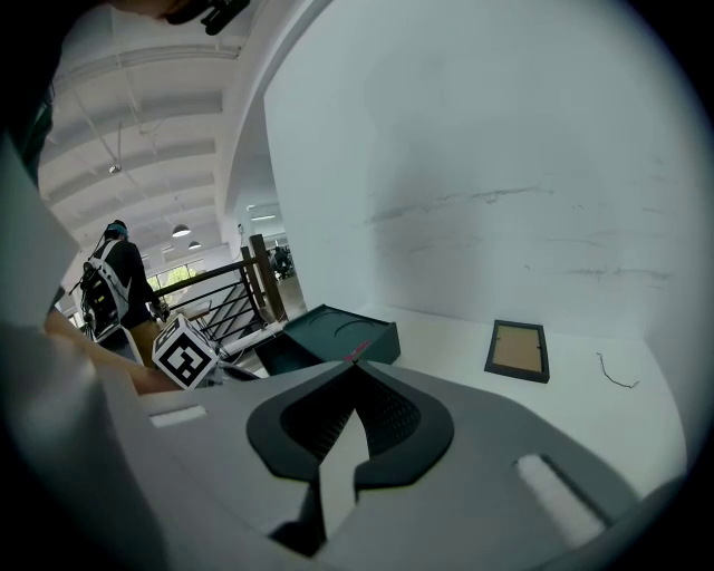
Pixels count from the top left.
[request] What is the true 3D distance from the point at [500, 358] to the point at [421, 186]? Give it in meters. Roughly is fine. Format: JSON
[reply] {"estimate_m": 0.39}
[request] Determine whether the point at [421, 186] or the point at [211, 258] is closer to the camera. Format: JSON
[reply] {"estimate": "point at [421, 186]"}
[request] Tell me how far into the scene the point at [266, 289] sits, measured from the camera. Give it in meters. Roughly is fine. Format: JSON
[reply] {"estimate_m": 1.86}
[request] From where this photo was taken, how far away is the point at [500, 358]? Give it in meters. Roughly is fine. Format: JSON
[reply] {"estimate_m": 0.23}
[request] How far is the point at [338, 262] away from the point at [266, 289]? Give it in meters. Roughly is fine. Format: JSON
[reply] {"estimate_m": 1.59}
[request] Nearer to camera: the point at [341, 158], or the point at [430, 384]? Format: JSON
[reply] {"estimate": "point at [430, 384]"}
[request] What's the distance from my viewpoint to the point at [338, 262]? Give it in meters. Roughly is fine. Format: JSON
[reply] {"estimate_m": 0.66}
